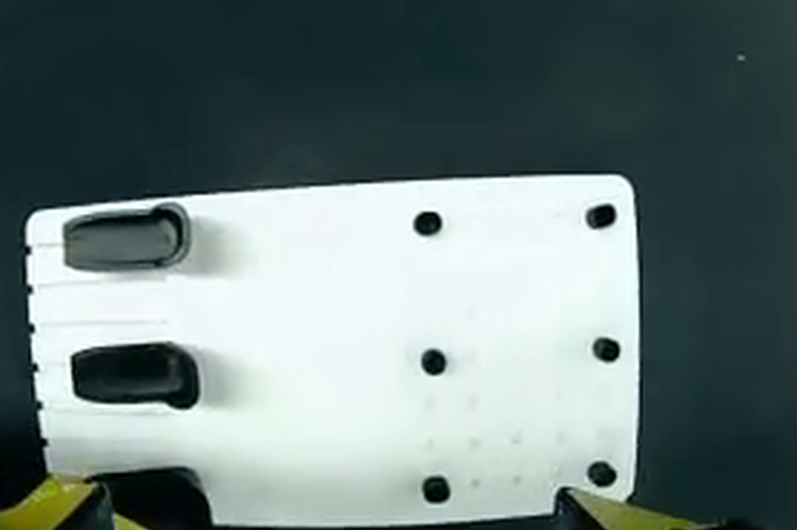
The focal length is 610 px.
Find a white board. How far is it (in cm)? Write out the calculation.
Position in the image: (311, 299)
Edge pixels: (328, 186), (346, 524)
Span in the image = sqrt((346 - 328)**2 + (524 - 186)**2) = 338 px
Real span ~ 15.8 cm
Distance = focal length * real span / span in the image = 610 * 15.8 / 338 = 28.5 cm
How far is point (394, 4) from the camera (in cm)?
27.3
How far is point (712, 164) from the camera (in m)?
0.26
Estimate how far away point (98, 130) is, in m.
0.29
